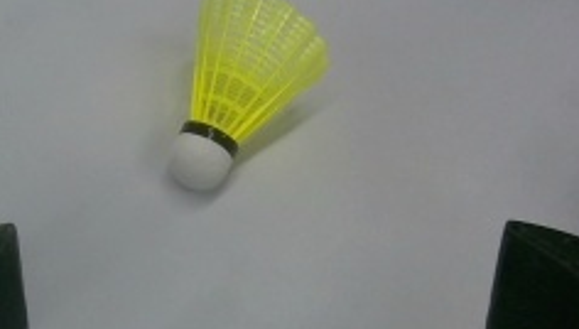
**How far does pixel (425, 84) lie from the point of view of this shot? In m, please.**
0.328m

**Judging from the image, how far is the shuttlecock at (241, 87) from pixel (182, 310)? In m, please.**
0.096m

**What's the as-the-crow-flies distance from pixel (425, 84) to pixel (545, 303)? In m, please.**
0.259m

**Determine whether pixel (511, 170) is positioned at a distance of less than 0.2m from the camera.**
no

